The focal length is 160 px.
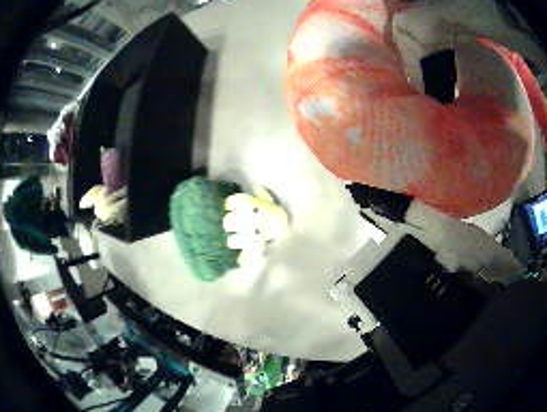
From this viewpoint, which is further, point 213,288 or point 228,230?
point 213,288

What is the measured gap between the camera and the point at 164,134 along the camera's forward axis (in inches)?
8.13

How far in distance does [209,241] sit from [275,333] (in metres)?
0.245

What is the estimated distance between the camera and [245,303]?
0.951ft

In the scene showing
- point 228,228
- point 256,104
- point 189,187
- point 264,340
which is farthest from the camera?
point 264,340

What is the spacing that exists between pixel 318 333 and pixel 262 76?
1.631 ft

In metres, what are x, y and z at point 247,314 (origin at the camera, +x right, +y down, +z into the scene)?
(-0.054, 0.219, 0.292)

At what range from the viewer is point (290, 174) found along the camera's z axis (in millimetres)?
245

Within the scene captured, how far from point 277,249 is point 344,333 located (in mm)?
221

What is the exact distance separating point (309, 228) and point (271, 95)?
0.759ft

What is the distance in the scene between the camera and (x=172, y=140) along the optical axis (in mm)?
228

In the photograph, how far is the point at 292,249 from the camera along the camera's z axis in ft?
0.842

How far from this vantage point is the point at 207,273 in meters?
0.197

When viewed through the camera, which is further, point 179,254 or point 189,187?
point 179,254

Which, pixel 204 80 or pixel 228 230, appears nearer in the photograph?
pixel 228 230

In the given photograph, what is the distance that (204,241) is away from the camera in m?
0.202

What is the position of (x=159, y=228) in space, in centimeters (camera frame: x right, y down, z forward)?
(-17.2, 3.6, 21.7)

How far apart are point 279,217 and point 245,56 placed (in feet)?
1.044

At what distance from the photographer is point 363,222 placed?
0.226 meters

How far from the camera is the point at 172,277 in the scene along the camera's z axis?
0.334 m

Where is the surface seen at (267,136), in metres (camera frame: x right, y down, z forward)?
(-0.011, -0.113, 0.248)

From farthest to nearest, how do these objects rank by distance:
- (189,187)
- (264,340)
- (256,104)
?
1. (264,340)
2. (256,104)
3. (189,187)

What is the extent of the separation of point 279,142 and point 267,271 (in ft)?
0.709
